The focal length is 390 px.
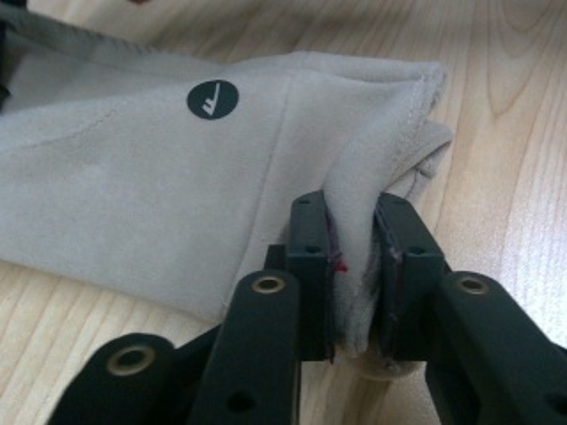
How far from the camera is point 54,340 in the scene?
4.79 inches

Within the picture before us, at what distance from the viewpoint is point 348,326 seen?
83 millimetres

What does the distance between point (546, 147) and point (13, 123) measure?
18.0 centimetres

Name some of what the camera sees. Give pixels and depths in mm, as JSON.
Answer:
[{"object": "glove", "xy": [140, 167], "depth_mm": 130}]

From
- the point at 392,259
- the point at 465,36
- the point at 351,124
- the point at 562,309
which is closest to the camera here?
the point at 392,259

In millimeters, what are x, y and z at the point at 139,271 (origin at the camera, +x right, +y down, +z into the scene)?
(-40, 16, 109)

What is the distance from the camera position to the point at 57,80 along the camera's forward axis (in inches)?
6.12

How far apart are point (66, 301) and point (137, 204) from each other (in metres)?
0.039

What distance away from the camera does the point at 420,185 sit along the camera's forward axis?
108 millimetres

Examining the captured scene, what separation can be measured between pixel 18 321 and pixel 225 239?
0.074 meters

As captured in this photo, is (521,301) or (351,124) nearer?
(521,301)

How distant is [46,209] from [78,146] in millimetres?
24

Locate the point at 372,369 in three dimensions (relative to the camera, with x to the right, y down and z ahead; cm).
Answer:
(2.1, 3.6, 8.8)

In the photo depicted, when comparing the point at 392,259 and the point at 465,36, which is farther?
the point at 465,36

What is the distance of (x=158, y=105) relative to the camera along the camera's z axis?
0.137 meters

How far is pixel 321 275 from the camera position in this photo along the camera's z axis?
75 mm

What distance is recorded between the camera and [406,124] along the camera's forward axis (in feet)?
0.360

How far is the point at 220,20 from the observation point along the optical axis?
0.185 metres
